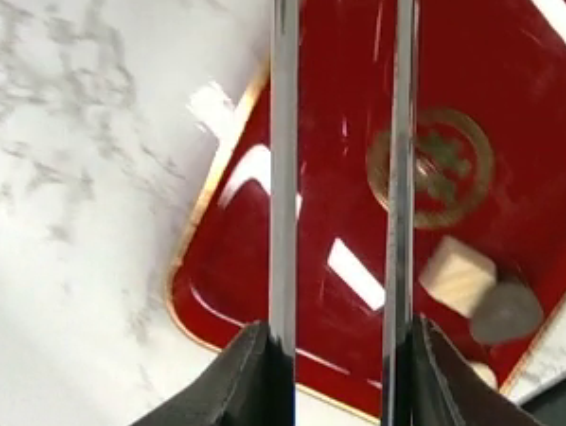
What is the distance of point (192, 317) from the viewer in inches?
13.78

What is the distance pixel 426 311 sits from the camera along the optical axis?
35.2 centimetres

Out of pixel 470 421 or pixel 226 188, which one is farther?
pixel 226 188

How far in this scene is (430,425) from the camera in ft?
0.324

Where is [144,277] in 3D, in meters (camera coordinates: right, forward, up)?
(-0.066, 0.362, -0.031)

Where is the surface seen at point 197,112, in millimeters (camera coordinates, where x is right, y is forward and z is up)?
(-37, 335, 44)

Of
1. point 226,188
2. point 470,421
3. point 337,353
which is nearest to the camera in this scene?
point 470,421

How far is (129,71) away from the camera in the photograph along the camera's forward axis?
1.090ft

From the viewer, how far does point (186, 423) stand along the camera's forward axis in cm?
9.4

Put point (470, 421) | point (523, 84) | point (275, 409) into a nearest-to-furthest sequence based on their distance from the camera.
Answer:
point (470, 421) < point (275, 409) < point (523, 84)

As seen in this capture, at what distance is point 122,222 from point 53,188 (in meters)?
0.034

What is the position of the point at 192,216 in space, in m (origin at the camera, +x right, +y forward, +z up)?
(-0.039, 0.329, -0.002)

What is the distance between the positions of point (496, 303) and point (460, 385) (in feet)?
0.765

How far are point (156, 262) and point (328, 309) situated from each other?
85 millimetres

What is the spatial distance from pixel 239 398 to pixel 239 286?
0.841 ft

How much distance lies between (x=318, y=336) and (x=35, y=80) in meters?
0.174

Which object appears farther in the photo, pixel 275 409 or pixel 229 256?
pixel 229 256

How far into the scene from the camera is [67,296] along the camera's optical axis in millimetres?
369

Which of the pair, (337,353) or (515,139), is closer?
(515,139)

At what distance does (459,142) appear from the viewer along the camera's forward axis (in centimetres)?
32.5

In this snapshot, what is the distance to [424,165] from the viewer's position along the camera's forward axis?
33.0 cm

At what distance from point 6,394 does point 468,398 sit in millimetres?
342

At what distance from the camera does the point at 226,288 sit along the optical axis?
358 mm
